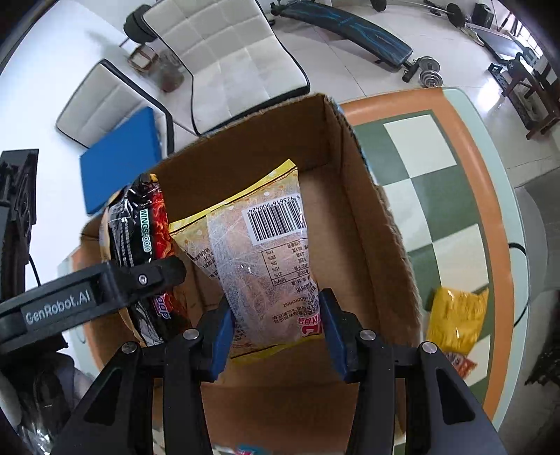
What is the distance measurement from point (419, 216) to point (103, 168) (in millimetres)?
962

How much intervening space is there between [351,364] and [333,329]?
0.070 feet

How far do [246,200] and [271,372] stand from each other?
0.205 meters

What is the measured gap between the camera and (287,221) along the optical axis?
0.330ft

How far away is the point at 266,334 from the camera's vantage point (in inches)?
4.29

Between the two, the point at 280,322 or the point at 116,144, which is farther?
the point at 116,144

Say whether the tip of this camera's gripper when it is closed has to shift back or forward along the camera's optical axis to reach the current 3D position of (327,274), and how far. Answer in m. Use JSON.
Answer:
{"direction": "forward", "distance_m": 0.076}

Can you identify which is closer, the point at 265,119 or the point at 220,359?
the point at 220,359

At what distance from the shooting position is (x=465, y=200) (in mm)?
180

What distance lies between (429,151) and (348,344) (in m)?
0.240

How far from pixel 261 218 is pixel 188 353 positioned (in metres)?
0.066

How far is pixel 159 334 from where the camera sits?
12.2 cm

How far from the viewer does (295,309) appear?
104 mm

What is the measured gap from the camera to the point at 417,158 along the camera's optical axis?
0.201 metres

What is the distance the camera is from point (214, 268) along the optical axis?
10.1 centimetres

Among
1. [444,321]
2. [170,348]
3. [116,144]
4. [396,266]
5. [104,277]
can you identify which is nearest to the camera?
[170,348]

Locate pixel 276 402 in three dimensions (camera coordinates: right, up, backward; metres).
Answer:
(-0.004, -0.183, -0.187)

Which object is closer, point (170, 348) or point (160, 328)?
point (170, 348)

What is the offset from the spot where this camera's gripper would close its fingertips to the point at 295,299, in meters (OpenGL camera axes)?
(0.006, 0.006, 0.027)

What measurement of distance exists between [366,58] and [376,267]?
4.358ft

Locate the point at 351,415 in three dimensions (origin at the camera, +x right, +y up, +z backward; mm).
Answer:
(63, -160, -135)

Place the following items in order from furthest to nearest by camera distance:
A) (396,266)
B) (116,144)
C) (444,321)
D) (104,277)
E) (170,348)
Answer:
(116,144), (444,321), (396,266), (104,277), (170,348)

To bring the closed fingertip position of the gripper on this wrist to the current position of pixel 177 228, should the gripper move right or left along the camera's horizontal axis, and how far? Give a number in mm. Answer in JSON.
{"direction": "left", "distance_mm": 56}

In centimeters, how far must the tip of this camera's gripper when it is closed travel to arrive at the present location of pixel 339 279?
9.2

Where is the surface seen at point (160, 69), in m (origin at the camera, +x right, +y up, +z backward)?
(-0.924, 1.285, -1.102)

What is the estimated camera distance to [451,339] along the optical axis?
157 mm

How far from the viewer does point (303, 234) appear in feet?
0.332
